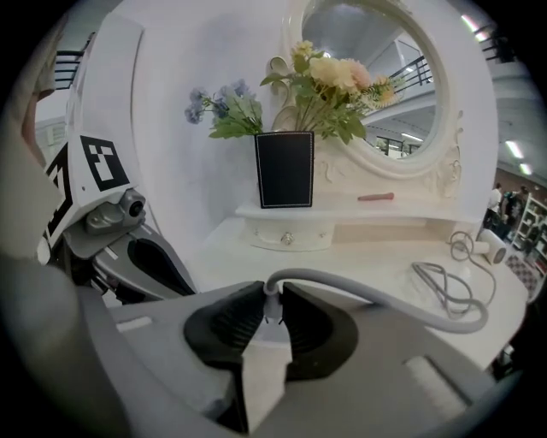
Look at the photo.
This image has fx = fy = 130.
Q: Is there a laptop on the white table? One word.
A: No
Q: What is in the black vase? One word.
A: Flowers
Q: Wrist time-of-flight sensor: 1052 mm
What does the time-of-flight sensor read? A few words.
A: 1052 mm
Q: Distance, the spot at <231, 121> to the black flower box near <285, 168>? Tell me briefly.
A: It's about 5.5 inches.
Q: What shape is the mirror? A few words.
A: Round or oval
